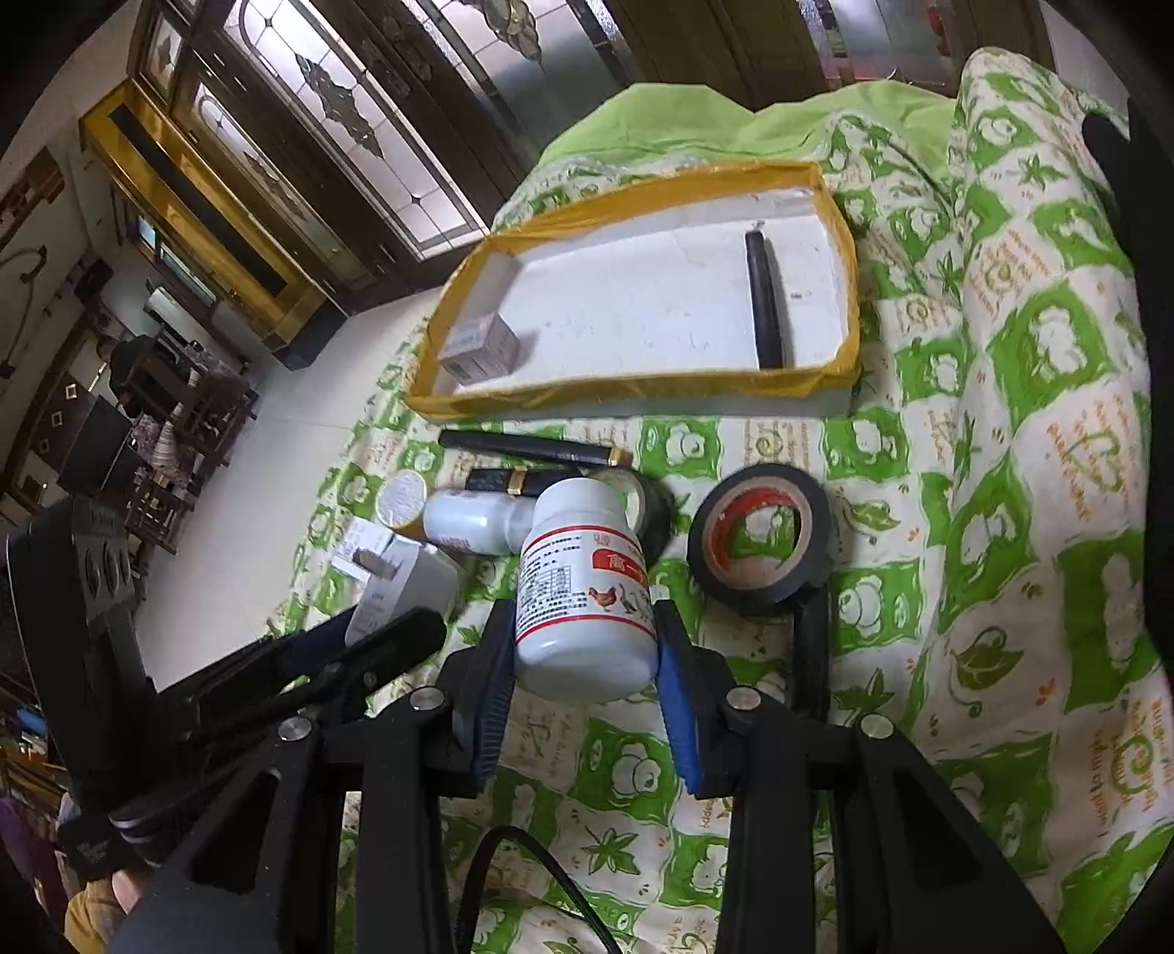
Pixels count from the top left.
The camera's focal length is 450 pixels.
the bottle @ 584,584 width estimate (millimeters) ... 33
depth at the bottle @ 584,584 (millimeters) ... 103
